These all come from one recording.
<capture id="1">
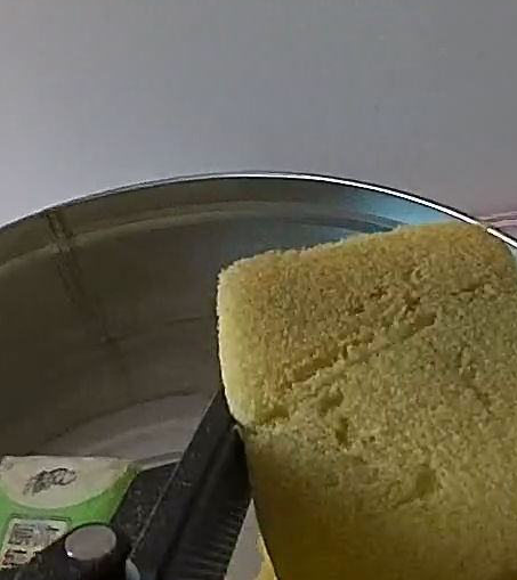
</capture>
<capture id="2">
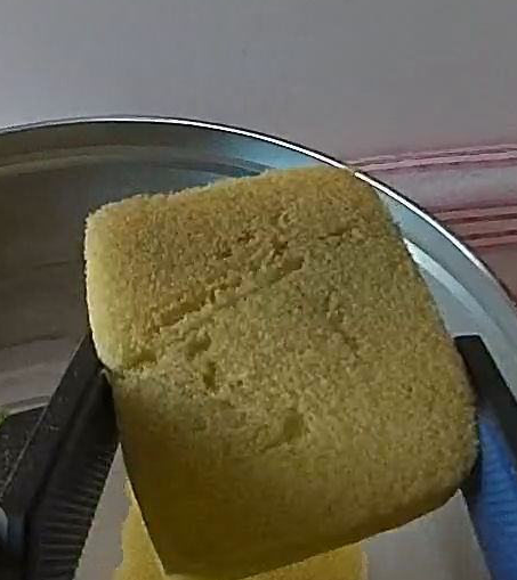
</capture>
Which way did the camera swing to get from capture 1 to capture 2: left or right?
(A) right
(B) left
(A)
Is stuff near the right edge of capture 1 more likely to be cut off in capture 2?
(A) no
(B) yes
(A)
